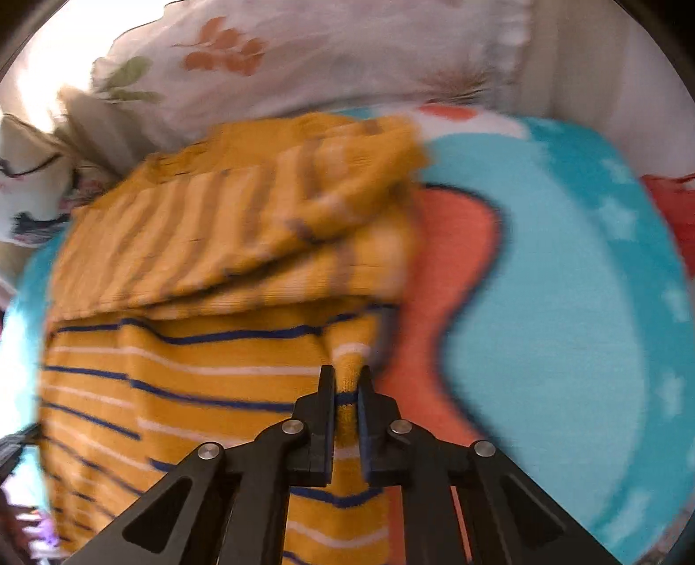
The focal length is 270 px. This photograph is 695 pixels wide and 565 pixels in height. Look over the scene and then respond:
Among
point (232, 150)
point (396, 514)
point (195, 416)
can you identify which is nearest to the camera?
point (396, 514)

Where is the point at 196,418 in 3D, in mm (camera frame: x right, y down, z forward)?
(-77, 68, 111)

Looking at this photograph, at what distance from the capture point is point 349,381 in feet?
0.34

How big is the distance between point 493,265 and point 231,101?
0.29 meters

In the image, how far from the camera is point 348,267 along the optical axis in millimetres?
128

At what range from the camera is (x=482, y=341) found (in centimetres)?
12.1

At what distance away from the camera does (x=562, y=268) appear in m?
0.13

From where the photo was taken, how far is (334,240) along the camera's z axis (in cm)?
13.7

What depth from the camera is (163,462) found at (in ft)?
0.31

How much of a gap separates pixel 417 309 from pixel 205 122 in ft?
0.99

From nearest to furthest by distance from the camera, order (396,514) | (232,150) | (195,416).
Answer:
(396,514), (195,416), (232,150)

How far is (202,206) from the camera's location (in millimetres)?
166

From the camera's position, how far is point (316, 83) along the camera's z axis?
0.707 ft

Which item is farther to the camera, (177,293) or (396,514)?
(177,293)

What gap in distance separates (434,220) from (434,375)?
0.09 metres

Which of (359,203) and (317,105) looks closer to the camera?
(359,203)

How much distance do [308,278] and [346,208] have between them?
0.04 metres

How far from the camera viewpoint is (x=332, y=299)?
13.1 centimetres

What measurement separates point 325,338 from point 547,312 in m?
0.12

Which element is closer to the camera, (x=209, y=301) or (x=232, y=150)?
(x=209, y=301)

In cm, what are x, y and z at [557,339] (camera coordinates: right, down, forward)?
(11.4, 2.8, 11.2)

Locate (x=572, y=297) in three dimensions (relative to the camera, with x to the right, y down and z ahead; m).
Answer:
(0.134, 0.006, 0.121)

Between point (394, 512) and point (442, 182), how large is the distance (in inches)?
7.67
